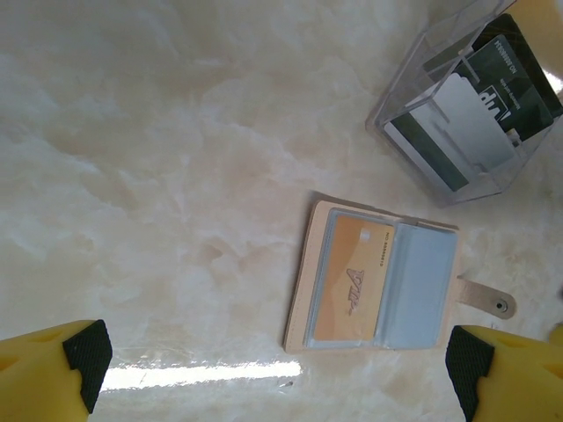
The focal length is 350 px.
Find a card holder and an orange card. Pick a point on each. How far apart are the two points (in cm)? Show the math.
Card holder: pixel (301, 290), depth ~ 22.9 cm
Orange card: pixel (352, 282), depth ~ 24.3 cm
Gap across the image ~ 3.7 cm
Depth gap = 24.3 - 22.9 = 1.4 cm
Total distance = sqrt(gap across the image**2 + depth gap**2) = sqrt(3.7**2 + 1.4**2) = 4.0 cm
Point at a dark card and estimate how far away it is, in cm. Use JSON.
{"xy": [519, 79], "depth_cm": 23.0}
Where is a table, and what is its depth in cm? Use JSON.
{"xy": [176, 176], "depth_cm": 19.1}
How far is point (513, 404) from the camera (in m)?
0.069
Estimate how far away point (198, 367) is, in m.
0.206
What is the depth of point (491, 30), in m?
0.212
